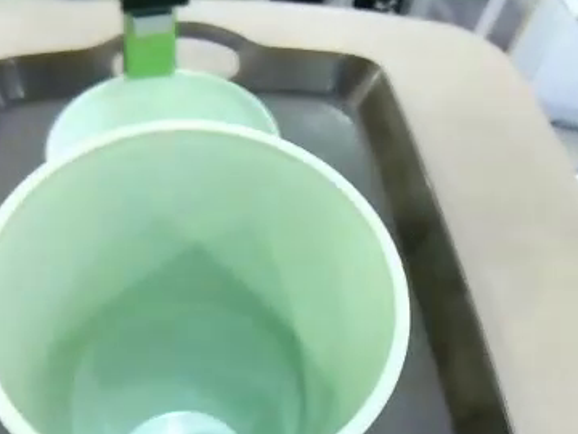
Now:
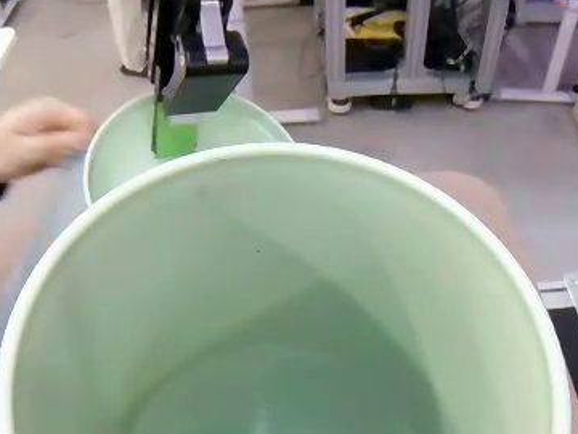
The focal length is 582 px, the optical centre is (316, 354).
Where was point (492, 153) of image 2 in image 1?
hidden
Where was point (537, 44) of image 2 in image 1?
[461, 10]
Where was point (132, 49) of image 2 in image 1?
out of view
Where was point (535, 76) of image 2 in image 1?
hidden
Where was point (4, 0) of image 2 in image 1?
out of view
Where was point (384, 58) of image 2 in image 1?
out of view
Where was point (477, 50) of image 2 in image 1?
out of view
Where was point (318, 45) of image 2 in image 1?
out of view
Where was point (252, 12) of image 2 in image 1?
out of view
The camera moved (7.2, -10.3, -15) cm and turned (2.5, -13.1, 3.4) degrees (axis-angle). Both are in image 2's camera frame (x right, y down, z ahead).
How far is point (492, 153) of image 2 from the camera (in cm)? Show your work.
Match in image 1: hidden, so can't triangulate
Depth ≈ 193.4 cm
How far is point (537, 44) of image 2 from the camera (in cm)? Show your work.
Match in image 1: (461, 10)
Lens distortion: too large to triangulate
Depth ≈ 229.0 cm
